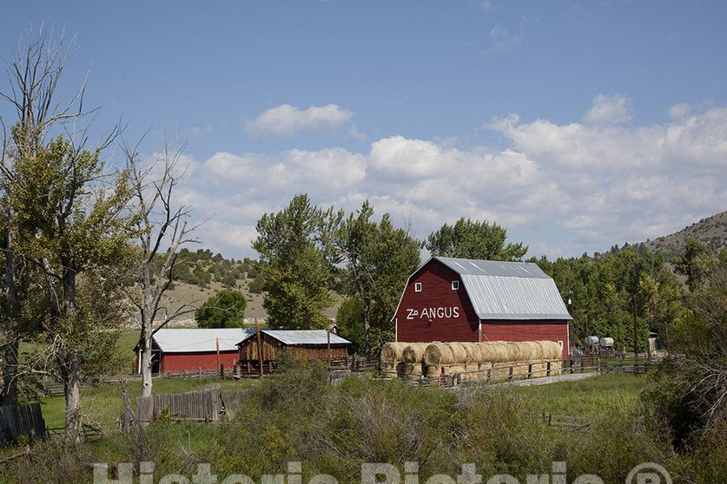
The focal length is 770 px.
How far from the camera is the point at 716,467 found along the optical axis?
14575 mm

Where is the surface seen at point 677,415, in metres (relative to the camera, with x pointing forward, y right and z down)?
(19.61, 8.12, 4.47)

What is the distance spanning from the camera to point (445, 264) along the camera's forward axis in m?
49.7

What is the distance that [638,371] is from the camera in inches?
1804

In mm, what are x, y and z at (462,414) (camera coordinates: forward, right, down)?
(20489, 2654, 4621)

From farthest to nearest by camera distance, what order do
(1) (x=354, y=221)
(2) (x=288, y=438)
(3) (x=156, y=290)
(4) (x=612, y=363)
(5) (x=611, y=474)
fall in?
(1) (x=354, y=221)
(4) (x=612, y=363)
(3) (x=156, y=290)
(2) (x=288, y=438)
(5) (x=611, y=474)

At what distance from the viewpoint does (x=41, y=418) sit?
24.7m

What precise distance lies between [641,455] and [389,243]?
4907 cm

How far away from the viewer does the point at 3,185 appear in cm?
2447

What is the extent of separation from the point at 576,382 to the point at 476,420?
73.1ft

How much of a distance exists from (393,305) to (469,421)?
44113 millimetres

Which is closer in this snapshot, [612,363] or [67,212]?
[67,212]

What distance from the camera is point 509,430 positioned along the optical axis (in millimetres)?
18779

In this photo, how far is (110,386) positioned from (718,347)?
3539 cm

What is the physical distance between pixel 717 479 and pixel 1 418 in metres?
19.3

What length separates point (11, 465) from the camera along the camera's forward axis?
18706mm

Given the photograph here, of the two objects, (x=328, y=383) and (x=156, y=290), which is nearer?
(x=328, y=383)

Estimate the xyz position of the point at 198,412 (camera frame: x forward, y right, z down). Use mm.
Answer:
(29346, -6276, 6500)

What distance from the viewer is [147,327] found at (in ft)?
100

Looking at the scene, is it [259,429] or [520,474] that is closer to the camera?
[520,474]

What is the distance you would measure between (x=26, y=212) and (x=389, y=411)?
41.8ft

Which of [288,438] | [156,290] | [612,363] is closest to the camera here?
[288,438]

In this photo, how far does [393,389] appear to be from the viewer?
21.5 m
